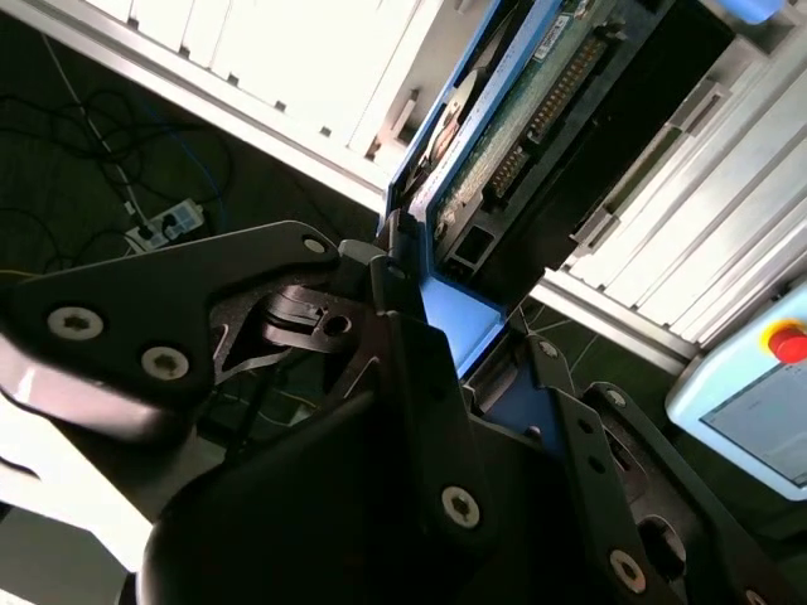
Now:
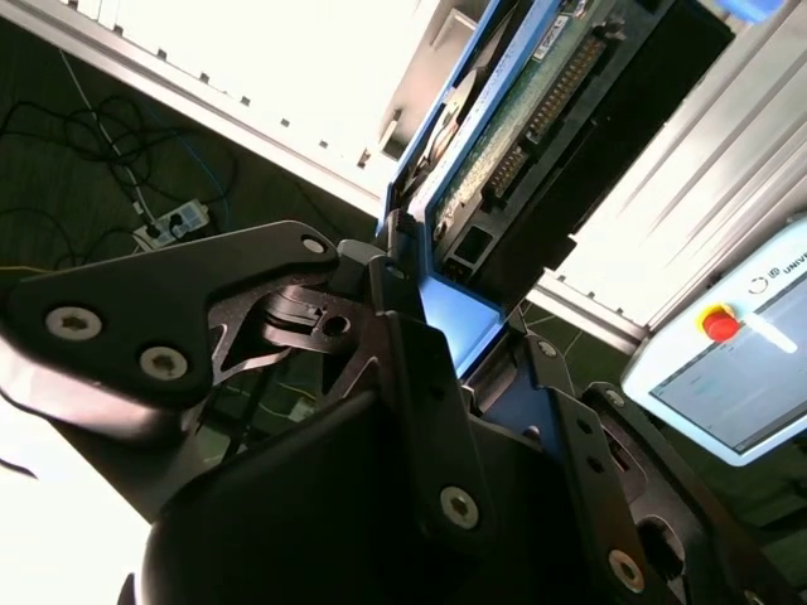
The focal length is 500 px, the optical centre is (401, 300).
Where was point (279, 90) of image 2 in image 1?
[273, 67]
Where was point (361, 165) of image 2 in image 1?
[369, 157]
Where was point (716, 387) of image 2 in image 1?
[778, 413]
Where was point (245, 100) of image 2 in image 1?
[233, 80]
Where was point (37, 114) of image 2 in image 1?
[21, 108]
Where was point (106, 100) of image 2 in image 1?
[95, 93]
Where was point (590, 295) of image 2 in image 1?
[633, 308]
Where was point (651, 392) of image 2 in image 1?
[701, 419]
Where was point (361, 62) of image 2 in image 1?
[371, 33]
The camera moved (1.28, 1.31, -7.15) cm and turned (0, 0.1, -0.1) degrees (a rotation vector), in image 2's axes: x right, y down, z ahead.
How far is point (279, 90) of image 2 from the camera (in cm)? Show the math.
In image 1: (273, 67)
Lens distortion: small
Corrected for the turn = (273, 67) rotated by (0, -0.1, 0.1) degrees = (272, 67)
Disparity in y = 67 − 90 = -23 px
Pixels from centre = 67 − 300 = -233 px
Depth = (focal length × move down − pixels from centre × move ahead) / disparity = (500 × 1.31 − (-233) × (-7.15)) / (-23) = (655 − 1665.95) / (-23) = -1010.95 / (-23) = 44.0 cm
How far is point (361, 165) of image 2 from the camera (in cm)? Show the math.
In image 1: (369, 157)
Lens distortion: small
Corrected for the turn = (369, 157) rotated by (0, -0.1, 0.1) degrees = (368, 157)
Disparity in y = 157 − 165 = -8 px, too small to triangulate
Depth ≈ 48.2 cm
